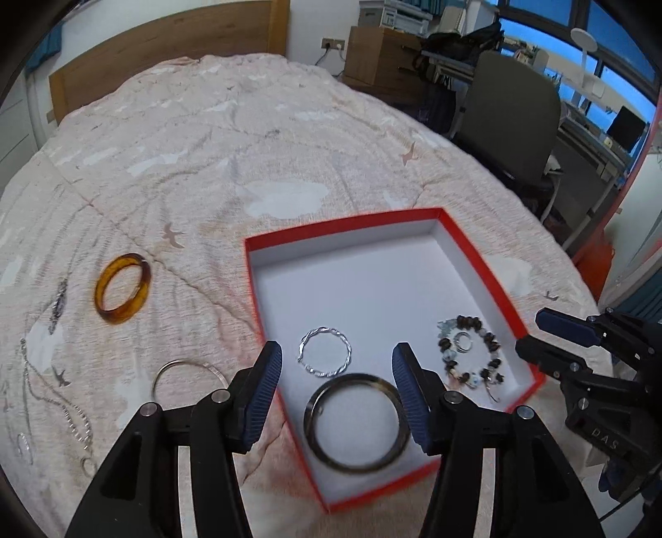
What's the camera depth reading for the spot at pixel (533,159)? Tell me briefly. Answer: Estimated at 626 millimetres.
Could you estimate how far the spot at pixel (146,134) is from the camera? Tell me briefly. Answer: The spot at pixel (146,134) sits about 405 millimetres away.
Need to know the nearer one: the spot at pixel (416,206) or the spot at pixel (443,291). Tell me briefly. Answer: It looks like the spot at pixel (443,291) is nearer.
How far back from the lens is the spot at pixel (360,126)? Tell me briefly. Answer: It's about 461 millimetres away.
